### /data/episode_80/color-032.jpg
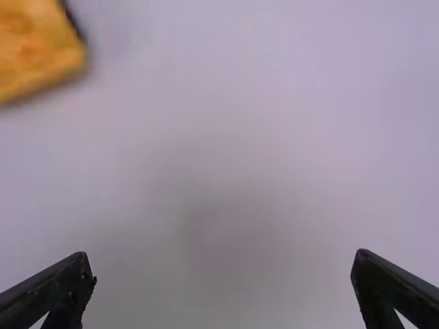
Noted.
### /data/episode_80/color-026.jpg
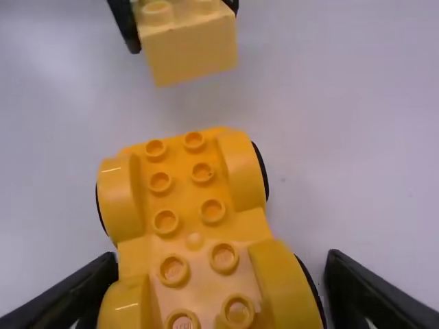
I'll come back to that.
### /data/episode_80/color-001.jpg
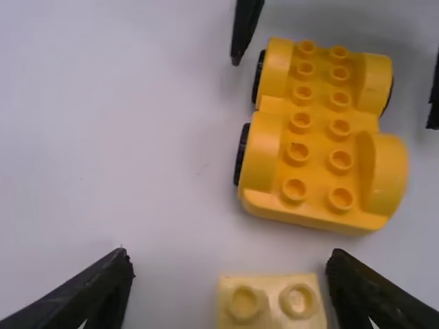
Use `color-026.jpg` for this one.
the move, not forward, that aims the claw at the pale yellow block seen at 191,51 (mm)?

left: 11, up: 68

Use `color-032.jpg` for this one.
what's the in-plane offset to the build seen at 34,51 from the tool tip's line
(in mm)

left: 79, up: 68

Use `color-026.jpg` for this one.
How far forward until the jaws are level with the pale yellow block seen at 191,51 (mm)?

32

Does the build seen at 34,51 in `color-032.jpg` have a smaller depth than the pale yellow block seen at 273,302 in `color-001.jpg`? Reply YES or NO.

NO.

